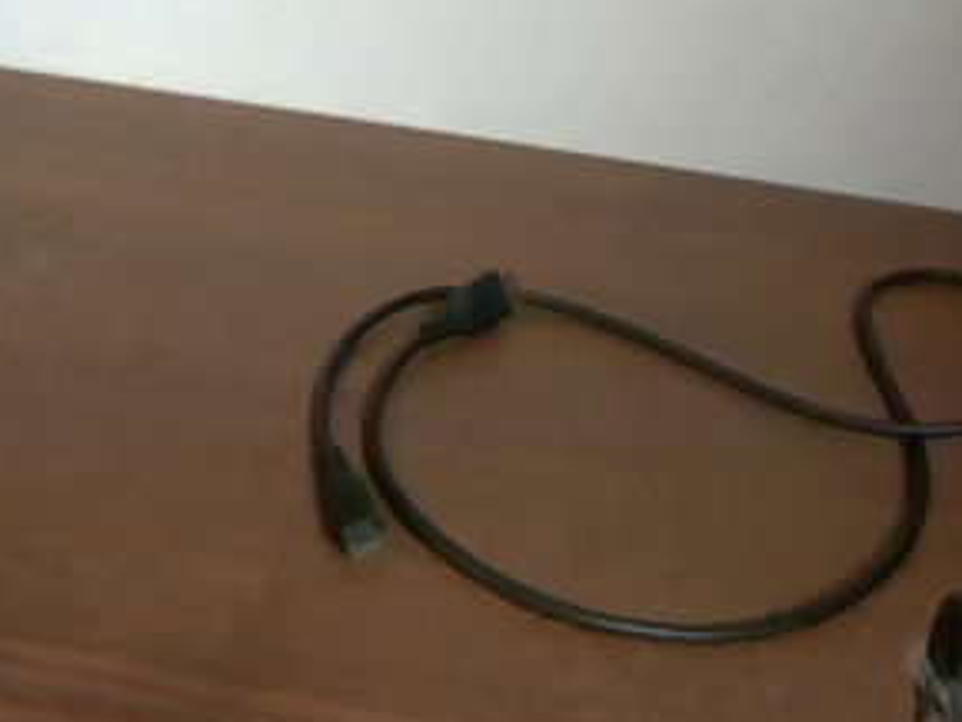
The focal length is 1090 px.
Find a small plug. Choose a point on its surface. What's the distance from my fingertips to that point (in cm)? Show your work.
Where the fingertips would meet: pixel (382, 665), depth ≈ 9.5 cm
Small plug: pixel (477, 307), depth ≈ 44.7 cm
Ahead = object depth - fingertip depth = 44.7 - 9.5 = 35.2 cm
Right of the fingertips ≈ 3.9 cm
Down from the fingertips ≈ -1.9 cm
Total distance = sqrt(ahead^2 + right^2 + down^2) = sqrt(35.2^2 + 3.9^2 + (-1.9)^2) = 35.5 cm
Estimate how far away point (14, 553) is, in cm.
31.5
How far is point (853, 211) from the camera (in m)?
0.610
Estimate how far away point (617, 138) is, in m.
0.624
